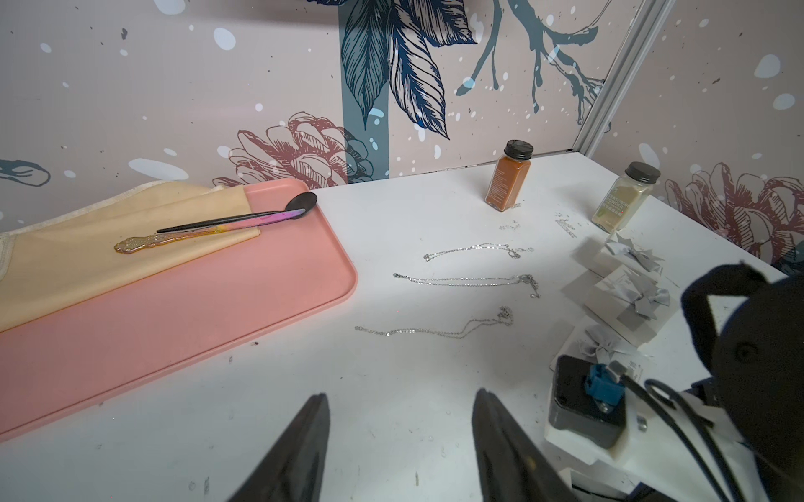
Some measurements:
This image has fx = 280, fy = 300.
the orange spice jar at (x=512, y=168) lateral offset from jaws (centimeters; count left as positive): -18.0
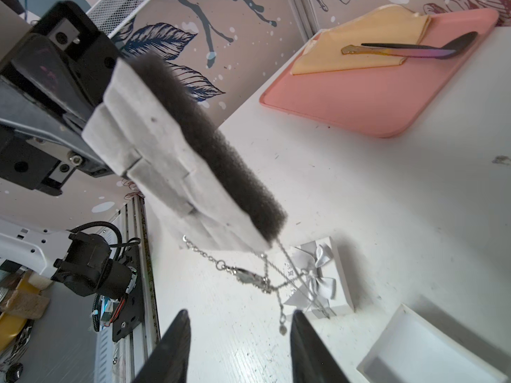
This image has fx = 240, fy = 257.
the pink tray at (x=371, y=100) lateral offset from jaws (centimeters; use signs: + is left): -22.9
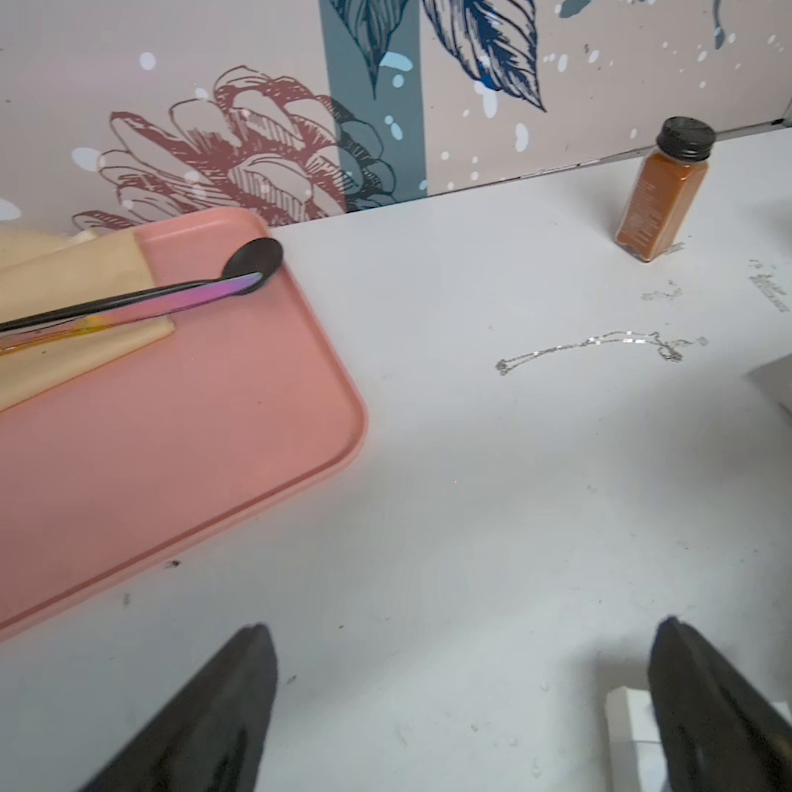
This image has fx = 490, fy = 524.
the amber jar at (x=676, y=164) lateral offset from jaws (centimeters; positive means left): -17.1
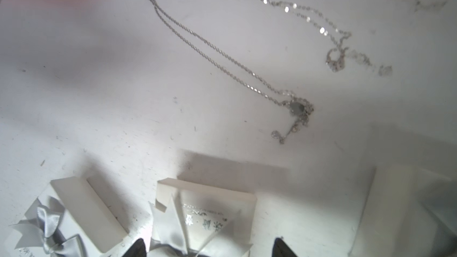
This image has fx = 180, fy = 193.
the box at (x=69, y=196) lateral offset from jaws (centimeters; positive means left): 12.0
